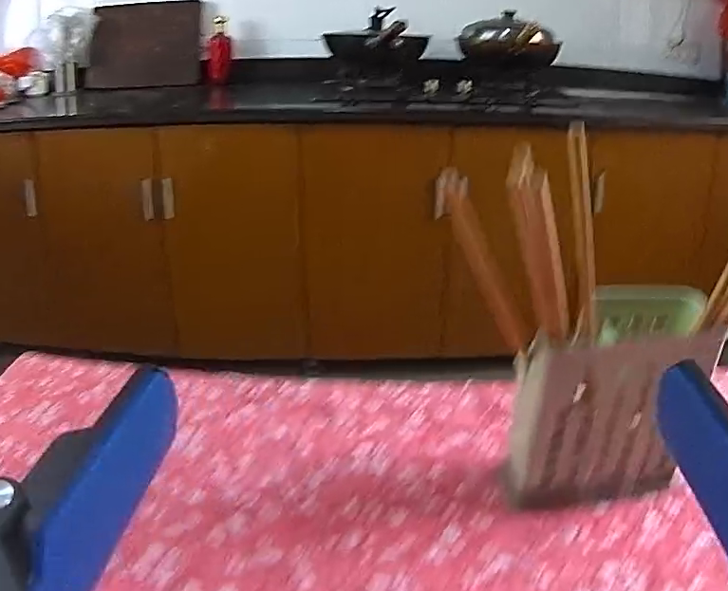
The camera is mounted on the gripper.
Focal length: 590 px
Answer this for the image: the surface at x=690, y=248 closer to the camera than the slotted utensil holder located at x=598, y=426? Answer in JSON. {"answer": false}
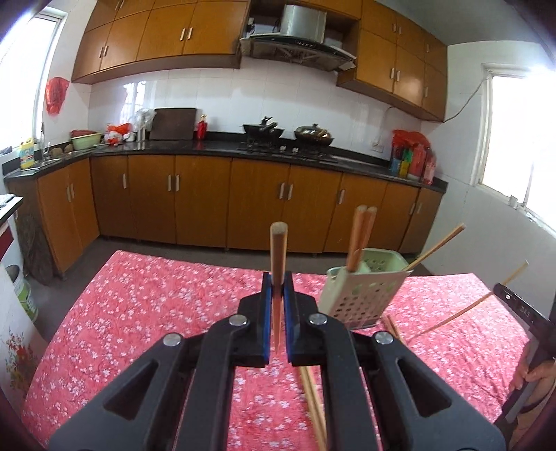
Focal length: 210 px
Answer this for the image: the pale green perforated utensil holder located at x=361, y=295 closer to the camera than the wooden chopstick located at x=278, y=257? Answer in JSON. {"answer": false}
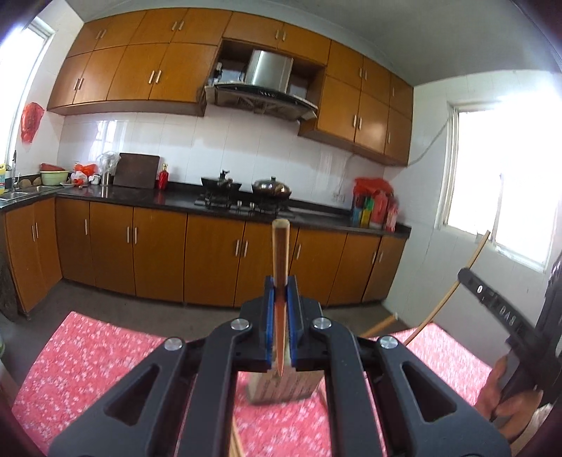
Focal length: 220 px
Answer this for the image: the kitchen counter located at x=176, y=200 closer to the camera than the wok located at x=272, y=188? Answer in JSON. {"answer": true}
